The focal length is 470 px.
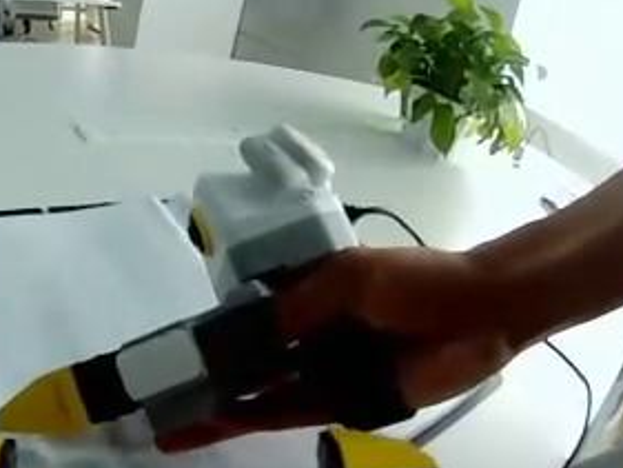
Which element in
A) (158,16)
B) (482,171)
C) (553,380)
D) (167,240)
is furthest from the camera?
(158,16)

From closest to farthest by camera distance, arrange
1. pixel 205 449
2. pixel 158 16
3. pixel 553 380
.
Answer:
1. pixel 205 449
2. pixel 553 380
3. pixel 158 16

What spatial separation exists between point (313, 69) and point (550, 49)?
69.51 inches

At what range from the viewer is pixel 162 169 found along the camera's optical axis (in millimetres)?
507

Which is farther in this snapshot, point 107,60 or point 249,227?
point 107,60

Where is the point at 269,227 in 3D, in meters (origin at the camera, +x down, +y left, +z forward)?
(-0.003, 0.019, 0.211)

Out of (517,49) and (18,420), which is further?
(517,49)

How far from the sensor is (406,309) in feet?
0.630

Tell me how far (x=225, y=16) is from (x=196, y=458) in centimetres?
321.0

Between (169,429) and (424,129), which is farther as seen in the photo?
(424,129)

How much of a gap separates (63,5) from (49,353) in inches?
171.19

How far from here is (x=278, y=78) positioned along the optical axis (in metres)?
1.176

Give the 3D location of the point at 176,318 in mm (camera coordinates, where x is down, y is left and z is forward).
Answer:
(58, 90, 303)

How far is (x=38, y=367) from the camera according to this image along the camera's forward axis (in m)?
0.228

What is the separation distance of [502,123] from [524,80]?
0.111 meters

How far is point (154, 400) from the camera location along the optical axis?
17.9 cm

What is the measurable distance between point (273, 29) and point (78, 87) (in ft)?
10.428

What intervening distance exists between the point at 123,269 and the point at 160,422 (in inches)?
6.62

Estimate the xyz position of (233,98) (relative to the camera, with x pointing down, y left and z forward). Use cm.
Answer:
(-26.0, 14.1, 86.6)

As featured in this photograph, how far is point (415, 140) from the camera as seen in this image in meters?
0.992

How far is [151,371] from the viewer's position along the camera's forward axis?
174 mm

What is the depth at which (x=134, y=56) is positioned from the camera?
97.0 cm

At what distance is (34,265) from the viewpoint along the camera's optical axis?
0.296 metres
